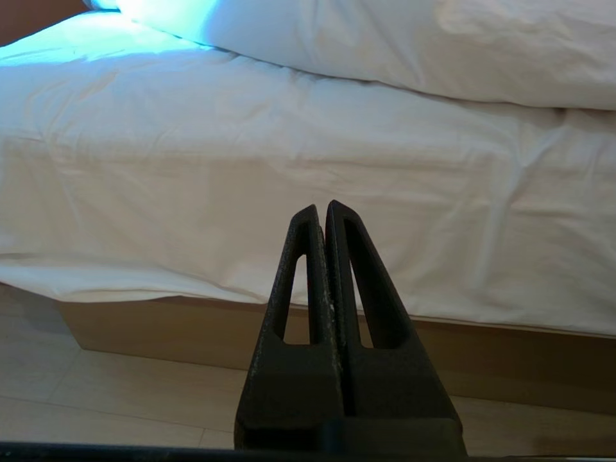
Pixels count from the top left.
Q1. Measure how far the spot at x=514, y=142 and the spot at x=192, y=318 are from each other. Measure in centimetres. Round it. Write numbers in words.
A1. Fifty-nine centimetres.

Q2. How far back is the spot at x=192, y=318 relative to the spot at x=113, y=170, as seen by the camera? Measure in centimetres. Round it. Write numbers in words.
A2. Twenty-three centimetres.

Q3. Which is the more faraway one, the spot at x=513, y=338 or the spot at x=87, y=310?
A3. The spot at x=87, y=310.

Q4. Checking: how far is the pale floor at x=4, y=385 from my camera right now? Measure in centimetres. Round it. Write numbers in words.
A4. Eighty-five centimetres.

